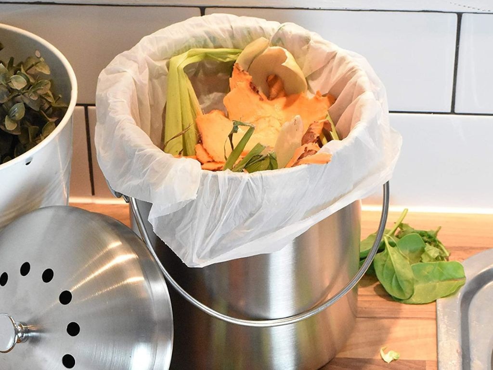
From where the picture was taken, the green celery stalk located at (187, 99) is about 34 inches away.
The range from the camera to the white compostable bag liner located at (227, 194) is 29 inches.
In this image, the point at (461, 130) is behind the point at (331, 269) by roughly 6 inches.
A straight line from the white compostable bag liner located at (227, 194) to the green celery stalk located at (187, 99) would be 6 inches long.
The compost bin handle located at (281, 320) sits 31 inches from the camera.
Looking through the camera, the point at (242, 241) is about 29 inches away.
